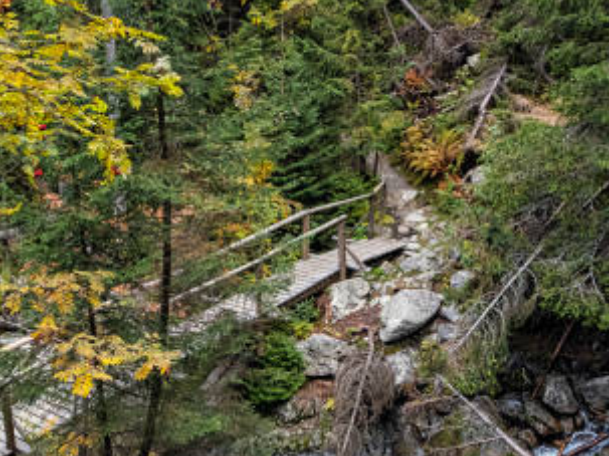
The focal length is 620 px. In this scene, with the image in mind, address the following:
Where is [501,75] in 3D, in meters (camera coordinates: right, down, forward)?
(4.44, -3.42, 14.62)

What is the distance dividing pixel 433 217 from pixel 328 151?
3097mm

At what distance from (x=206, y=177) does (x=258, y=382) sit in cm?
544

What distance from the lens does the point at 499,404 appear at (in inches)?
367

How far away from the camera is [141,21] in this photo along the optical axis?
200 inches

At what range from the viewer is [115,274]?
16.8 ft

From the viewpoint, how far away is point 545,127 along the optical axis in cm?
898

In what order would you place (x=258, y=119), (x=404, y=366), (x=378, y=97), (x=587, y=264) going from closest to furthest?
(x=258, y=119)
(x=587, y=264)
(x=404, y=366)
(x=378, y=97)

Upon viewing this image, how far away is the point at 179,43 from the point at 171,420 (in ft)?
11.0

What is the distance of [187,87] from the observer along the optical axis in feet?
17.4

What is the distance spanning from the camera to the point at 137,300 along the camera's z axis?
18.2 ft

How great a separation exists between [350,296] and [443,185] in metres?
4.02

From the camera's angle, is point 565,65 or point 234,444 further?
point 565,65

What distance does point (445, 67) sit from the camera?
16.6m

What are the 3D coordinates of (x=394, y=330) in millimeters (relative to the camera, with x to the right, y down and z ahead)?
(1543, 1780, 10623)

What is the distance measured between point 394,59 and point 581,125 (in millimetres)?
8201

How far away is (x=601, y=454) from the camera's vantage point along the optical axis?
8364 mm

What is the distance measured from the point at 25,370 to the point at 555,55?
799 cm

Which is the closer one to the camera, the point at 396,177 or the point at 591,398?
the point at 591,398

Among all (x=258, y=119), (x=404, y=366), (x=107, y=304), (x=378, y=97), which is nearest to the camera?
(x=107, y=304)

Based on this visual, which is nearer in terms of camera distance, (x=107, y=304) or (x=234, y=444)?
(x=107, y=304)

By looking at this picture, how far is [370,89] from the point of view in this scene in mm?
16136

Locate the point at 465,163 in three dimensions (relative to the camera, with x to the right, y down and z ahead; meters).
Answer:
(3.63, -1.42, 14.44)
